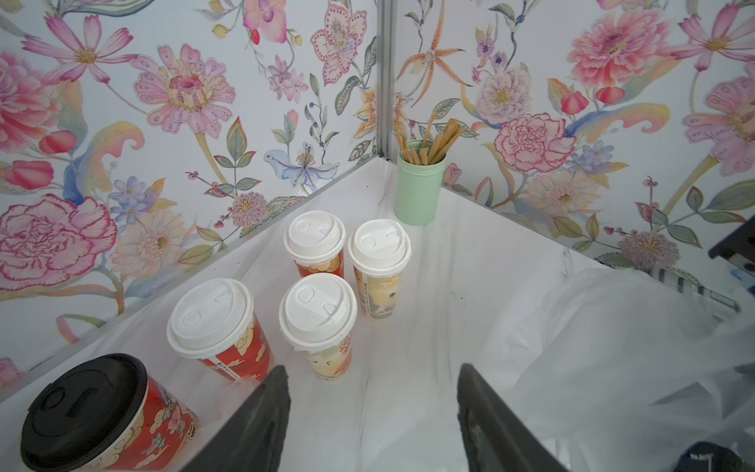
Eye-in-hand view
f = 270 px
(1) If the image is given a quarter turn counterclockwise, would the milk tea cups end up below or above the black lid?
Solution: above
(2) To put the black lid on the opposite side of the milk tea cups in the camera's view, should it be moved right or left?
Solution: right
